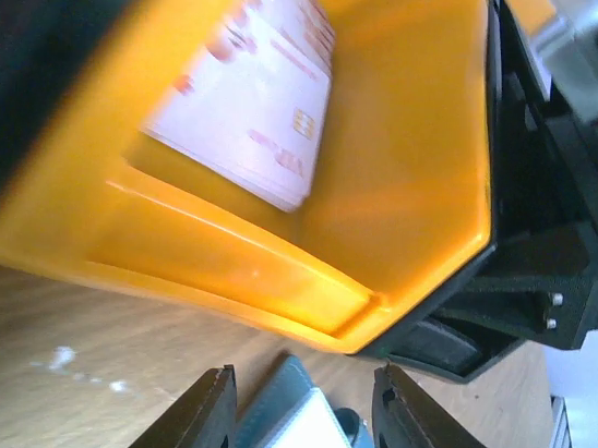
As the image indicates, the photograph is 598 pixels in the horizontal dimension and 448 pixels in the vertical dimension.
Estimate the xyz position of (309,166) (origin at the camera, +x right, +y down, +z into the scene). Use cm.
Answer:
(0.4, -2.3, 17.2)

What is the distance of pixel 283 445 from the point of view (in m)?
0.141

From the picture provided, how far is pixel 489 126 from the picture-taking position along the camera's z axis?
14.0cm

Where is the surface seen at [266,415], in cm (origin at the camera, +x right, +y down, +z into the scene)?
(-1.1, 6.8, 14.8)

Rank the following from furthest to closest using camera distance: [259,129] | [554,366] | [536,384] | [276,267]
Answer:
[554,366] → [536,384] → [259,129] → [276,267]

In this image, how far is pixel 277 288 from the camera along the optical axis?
4.17 inches

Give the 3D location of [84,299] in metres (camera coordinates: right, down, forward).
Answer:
(-0.058, 0.020, 0.115)

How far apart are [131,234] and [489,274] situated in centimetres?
11.8

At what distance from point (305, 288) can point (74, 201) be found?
59 mm

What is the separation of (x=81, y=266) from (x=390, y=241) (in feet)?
0.304

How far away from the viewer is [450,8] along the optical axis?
0.545ft

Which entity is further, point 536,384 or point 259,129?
point 536,384

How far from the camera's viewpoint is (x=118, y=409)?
0.118 m

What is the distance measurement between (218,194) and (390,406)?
91 millimetres

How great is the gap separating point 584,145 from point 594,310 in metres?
0.057

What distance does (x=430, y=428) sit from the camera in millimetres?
63

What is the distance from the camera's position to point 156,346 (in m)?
0.129

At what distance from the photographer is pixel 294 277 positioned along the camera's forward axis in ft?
0.347

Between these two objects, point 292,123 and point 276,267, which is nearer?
point 276,267

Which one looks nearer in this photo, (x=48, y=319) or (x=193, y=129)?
(x=48, y=319)

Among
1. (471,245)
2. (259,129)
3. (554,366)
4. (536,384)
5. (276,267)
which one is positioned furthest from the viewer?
(554,366)

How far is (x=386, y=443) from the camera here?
84 mm

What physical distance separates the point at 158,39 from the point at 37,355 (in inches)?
3.26
